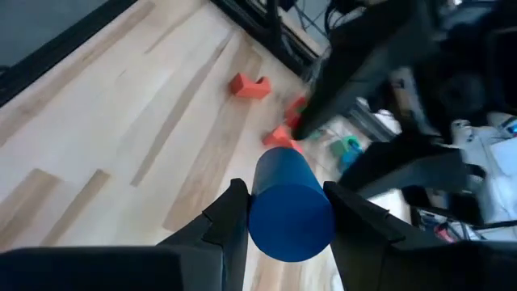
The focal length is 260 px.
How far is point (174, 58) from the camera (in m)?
0.385
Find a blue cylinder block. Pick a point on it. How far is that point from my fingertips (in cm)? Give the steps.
Where the fingertips would meet: pixel (287, 191), depth ≈ 10.9 cm
Blue cylinder block: pixel (288, 205), depth ≈ 8.7 cm
Ahead = object depth - fingertip depth = 8.7 - 10.9 = -2.2 cm
Right of the fingertips ≈ -0.2 cm
Down from the fingertips ≈ 0.1 cm
Total distance = √(ahead² + right² + down²) = √((-2.2)² + (-0.2)² + 0.1²) = 2.2 cm
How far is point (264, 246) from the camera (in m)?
0.090
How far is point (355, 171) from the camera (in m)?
0.154
